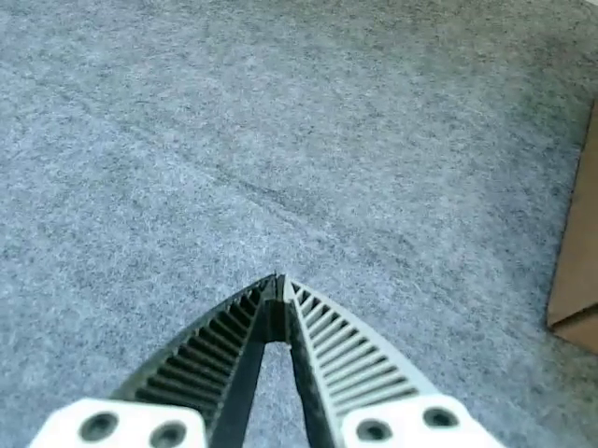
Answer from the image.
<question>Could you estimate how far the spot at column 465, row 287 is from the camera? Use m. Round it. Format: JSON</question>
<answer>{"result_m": 0.19}</answer>
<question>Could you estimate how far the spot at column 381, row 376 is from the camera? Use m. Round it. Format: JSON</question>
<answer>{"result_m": 0.09}</answer>
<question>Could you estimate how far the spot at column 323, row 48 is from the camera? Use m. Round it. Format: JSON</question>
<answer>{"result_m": 0.26}</answer>
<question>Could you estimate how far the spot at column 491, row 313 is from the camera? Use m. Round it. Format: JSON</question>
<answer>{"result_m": 0.19}</answer>
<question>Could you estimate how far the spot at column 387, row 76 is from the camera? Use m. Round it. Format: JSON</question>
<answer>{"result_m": 0.25}</answer>
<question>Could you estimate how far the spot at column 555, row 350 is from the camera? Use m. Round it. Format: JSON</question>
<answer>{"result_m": 0.18}</answer>
